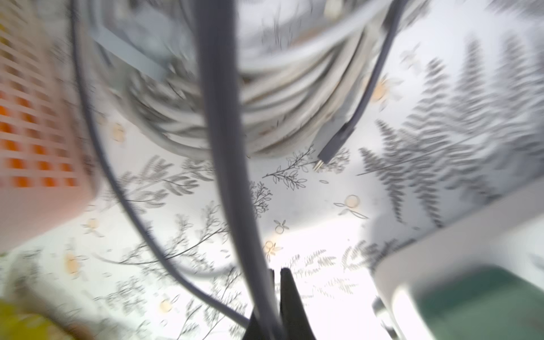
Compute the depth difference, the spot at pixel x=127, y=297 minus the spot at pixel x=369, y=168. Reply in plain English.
The range offset of the spot at pixel x=127, y=297 beyond the spot at pixel x=369, y=168 is 34 mm.

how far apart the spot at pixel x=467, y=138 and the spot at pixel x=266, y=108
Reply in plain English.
The spot at pixel x=467, y=138 and the spot at pixel x=266, y=108 are 120 mm apart.

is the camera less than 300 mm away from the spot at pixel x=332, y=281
Yes

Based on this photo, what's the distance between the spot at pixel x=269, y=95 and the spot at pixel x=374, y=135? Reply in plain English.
Between the spot at pixel x=269, y=95 and the spot at pixel x=374, y=135, the distance is 70 mm.

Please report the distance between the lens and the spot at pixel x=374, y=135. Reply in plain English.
In this image, the depth of the spot at pixel x=374, y=135 is roughly 121 mm.

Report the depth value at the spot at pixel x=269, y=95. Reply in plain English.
The range from the camera to the spot at pixel x=269, y=95 is 109 mm.

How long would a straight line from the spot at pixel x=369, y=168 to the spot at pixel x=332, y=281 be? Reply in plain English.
Between the spot at pixel x=369, y=168 and the spot at pixel x=332, y=281, the distance is 74 mm.

